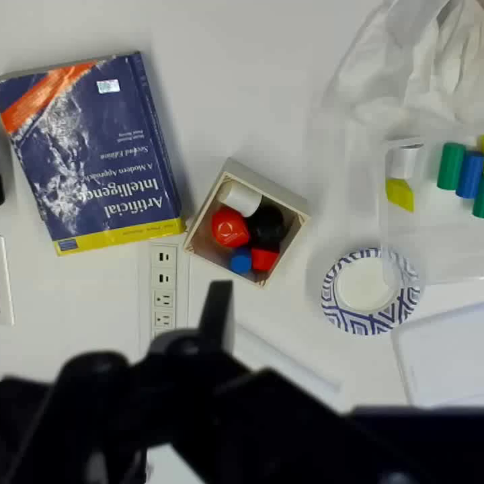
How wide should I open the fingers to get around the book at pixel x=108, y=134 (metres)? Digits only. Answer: 0.190
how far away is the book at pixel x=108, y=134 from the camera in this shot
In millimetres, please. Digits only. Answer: 639
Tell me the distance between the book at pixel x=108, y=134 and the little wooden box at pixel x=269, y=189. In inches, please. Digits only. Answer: 8.8
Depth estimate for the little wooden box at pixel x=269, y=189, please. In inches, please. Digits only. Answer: 27.2
